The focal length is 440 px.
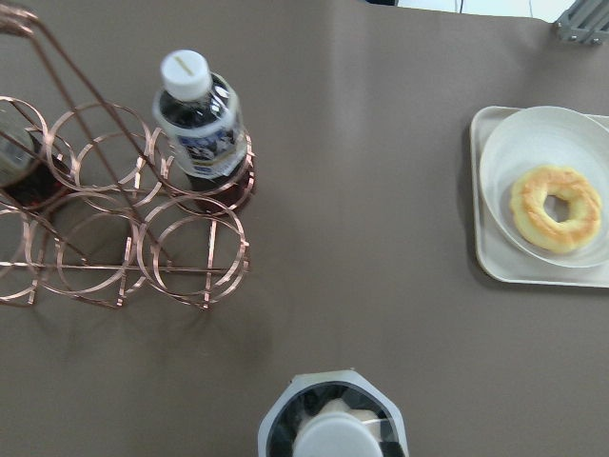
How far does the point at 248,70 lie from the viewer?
54.9 cm

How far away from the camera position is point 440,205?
1.695 feet

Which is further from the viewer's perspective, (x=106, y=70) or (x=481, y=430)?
(x=106, y=70)

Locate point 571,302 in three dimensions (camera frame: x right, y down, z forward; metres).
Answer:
(0.299, 0.080, 0.496)

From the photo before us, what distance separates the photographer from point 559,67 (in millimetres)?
591

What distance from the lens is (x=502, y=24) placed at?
605 mm

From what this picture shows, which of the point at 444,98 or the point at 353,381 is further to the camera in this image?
the point at 444,98

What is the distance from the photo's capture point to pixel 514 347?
47.6cm

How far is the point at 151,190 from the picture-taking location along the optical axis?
0.49 meters

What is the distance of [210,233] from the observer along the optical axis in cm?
48.3

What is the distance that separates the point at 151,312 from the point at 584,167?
534mm

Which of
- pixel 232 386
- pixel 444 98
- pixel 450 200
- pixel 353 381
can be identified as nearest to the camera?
pixel 353 381

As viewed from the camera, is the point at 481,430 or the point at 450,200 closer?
the point at 481,430

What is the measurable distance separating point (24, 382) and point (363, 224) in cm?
37.9

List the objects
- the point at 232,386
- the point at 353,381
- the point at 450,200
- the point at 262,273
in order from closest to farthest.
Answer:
the point at 353,381 < the point at 232,386 < the point at 262,273 < the point at 450,200

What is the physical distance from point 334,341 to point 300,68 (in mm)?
336

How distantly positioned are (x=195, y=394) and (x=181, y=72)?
303mm

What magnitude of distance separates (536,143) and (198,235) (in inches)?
16.63

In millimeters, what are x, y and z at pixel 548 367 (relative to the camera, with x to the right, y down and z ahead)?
(261, 146, 473)

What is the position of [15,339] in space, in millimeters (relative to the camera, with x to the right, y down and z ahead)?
(-286, 107, 436)

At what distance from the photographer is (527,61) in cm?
58.9

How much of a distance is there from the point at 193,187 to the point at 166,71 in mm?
142

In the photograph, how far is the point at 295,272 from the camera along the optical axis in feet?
1.57
